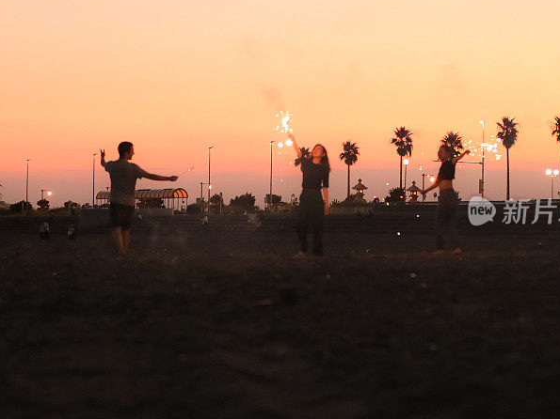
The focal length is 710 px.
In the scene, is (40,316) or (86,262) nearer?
(40,316)

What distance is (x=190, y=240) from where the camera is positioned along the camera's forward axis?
28219mm

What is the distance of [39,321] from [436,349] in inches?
128

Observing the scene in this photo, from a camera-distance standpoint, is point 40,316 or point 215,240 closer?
point 40,316

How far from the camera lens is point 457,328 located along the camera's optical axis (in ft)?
17.4

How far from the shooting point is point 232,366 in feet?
14.8

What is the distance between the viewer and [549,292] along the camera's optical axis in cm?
659

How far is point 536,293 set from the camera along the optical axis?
21.5 ft

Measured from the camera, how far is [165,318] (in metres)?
5.97

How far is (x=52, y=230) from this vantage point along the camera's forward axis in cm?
4782

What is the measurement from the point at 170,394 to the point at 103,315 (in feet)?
7.57

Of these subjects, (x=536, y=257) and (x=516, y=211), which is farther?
(x=516, y=211)

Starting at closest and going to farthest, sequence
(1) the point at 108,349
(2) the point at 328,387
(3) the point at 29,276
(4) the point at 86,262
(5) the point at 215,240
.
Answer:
(2) the point at 328,387
(1) the point at 108,349
(3) the point at 29,276
(4) the point at 86,262
(5) the point at 215,240

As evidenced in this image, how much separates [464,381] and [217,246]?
1775cm

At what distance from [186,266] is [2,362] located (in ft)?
14.4

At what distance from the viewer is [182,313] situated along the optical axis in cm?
614

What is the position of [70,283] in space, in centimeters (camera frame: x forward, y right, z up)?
(757, -221, -78)

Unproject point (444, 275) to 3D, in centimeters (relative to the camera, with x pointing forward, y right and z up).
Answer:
(780, 181, -73)

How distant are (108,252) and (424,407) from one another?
38.7 ft

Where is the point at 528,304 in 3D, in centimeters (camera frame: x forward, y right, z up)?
(607, 213, -82)

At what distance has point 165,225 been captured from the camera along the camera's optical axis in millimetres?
47201

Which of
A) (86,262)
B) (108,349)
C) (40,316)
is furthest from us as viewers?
(86,262)

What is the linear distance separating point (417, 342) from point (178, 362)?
5.43ft
